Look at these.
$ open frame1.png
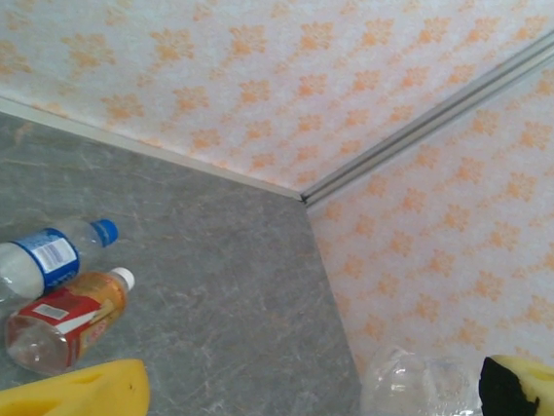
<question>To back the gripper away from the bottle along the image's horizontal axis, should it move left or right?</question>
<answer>right</answer>
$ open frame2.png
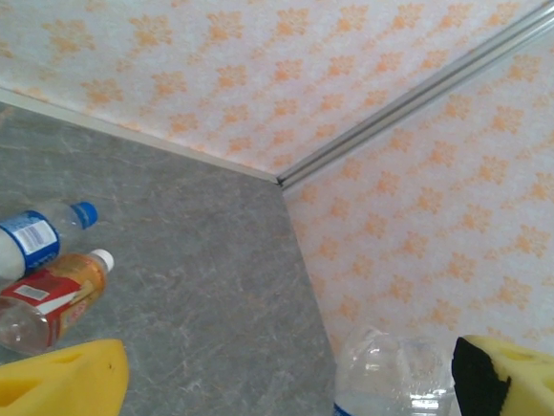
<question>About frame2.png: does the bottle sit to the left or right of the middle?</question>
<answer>left</answer>
